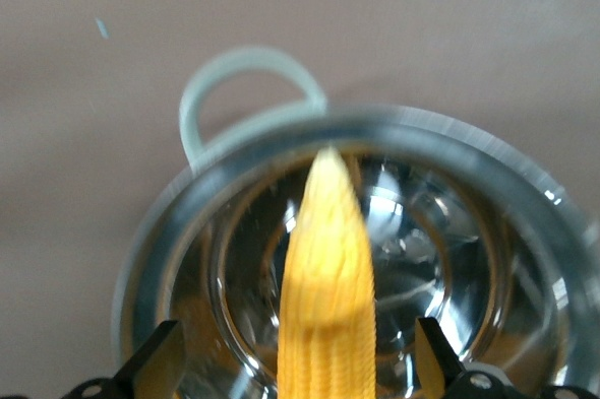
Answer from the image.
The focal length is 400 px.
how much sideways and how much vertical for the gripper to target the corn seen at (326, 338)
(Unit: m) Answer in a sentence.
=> Along its own axes, the gripper should go toward the corn by 0.010 metres right and 0.014 metres down.
